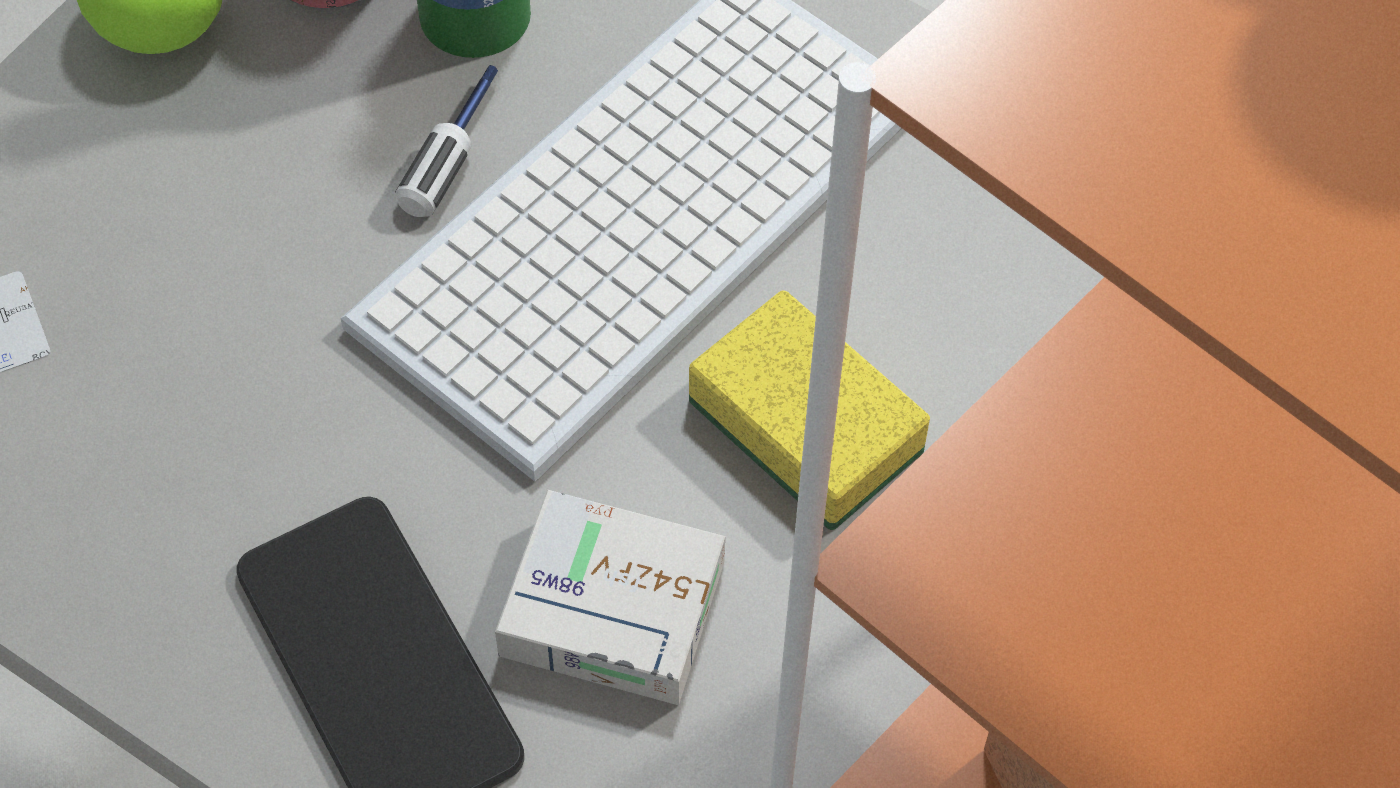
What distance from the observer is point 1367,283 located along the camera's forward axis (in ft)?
1.854

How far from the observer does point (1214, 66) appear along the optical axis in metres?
0.597

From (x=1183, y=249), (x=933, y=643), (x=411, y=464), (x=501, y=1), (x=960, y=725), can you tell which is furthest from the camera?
(x=501, y=1)

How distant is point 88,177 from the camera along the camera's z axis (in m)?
1.246

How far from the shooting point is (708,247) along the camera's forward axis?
1208 millimetres

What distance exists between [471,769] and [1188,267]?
0.586 m

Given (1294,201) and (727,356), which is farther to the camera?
(727,356)

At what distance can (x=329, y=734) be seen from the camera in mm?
1083

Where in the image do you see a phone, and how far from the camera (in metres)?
[377, 655], 1.103 metres

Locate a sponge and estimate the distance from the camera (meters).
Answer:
(773, 399), 1.144 meters

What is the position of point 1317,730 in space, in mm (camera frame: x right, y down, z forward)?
(204, 111, 799)

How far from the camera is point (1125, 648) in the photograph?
81.3 centimetres

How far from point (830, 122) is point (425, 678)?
363mm

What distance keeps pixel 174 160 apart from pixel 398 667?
1.045ft

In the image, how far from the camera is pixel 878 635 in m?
0.819

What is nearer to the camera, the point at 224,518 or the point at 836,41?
the point at 224,518

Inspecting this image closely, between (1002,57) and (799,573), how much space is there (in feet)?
0.882

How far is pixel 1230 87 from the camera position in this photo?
0.594 metres

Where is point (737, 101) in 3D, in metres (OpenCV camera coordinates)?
(0.019, -0.151, 1.254)
